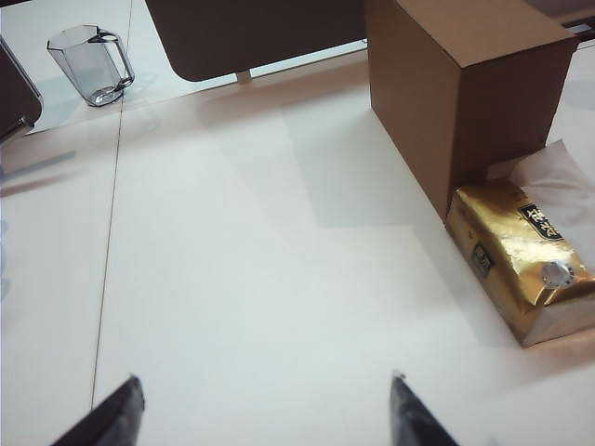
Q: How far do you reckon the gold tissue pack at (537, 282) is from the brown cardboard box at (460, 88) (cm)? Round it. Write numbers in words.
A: Fifteen centimetres.
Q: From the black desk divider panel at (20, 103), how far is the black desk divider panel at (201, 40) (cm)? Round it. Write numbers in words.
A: Twenty-six centimetres.
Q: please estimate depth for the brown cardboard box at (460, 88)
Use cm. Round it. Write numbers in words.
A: Thirty-two centimetres.
